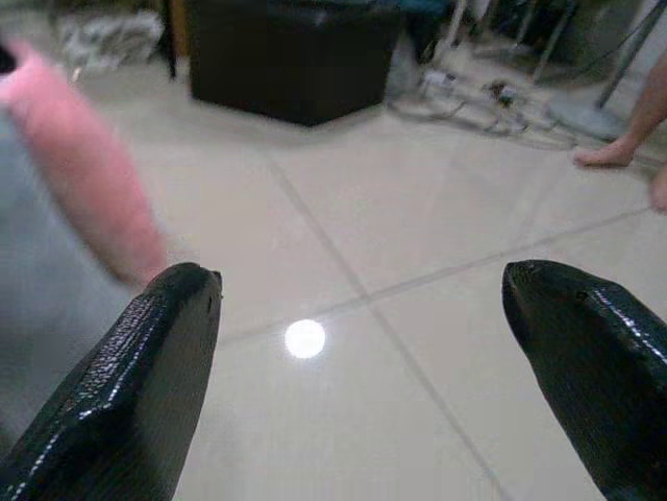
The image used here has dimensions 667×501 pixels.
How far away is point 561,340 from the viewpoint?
3.09 inches

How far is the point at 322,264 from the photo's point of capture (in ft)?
2.69

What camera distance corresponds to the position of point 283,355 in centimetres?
66.7

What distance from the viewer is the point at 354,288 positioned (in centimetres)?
79.1

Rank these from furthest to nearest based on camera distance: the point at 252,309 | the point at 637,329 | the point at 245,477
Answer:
1. the point at 252,309
2. the point at 245,477
3. the point at 637,329

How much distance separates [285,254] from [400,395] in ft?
1.12

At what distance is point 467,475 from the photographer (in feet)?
1.89

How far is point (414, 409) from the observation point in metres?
0.63

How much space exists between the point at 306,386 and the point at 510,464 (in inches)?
12.21

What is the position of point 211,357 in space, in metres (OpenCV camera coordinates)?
(-0.030, 0.027, 0.103)

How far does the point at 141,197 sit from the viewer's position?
2.180 ft

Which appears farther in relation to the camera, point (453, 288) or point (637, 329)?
point (453, 288)

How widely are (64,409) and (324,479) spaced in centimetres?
56.1

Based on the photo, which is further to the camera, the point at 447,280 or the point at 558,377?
the point at 447,280

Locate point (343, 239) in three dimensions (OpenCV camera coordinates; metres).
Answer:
(0.021, -0.013, 0.876)

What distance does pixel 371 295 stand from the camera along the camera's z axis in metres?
0.79

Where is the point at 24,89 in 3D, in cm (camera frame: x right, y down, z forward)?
(-35.3, -17.9, 48.0)

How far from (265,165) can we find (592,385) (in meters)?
0.99

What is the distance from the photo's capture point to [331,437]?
22.92 inches

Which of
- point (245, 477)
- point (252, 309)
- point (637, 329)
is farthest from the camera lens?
point (252, 309)

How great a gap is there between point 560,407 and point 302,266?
734 mm

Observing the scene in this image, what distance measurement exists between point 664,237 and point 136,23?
5.339 ft

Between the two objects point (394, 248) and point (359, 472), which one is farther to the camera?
point (394, 248)
